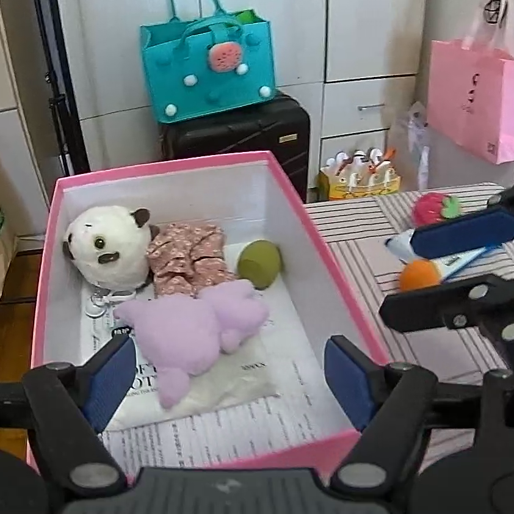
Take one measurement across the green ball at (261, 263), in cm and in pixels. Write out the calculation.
Real size ≈ 4.3 cm
Edge pixels: (241, 251), (280, 275)
Size in pixels = √((280 − 241)² + (275 − 251)²) = 46 px
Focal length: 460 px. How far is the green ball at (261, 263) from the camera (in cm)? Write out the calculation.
Depth = focal length × real size / size in pixels = 460 × 4.3 / 46 = 43.0 cm
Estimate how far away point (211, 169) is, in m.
0.423
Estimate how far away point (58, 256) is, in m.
0.357
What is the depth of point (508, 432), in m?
0.063
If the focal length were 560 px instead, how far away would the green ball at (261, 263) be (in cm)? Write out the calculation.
Depth = focal length × real size / size in pixels = 560 × 4.3 / 46 = 52.3 cm
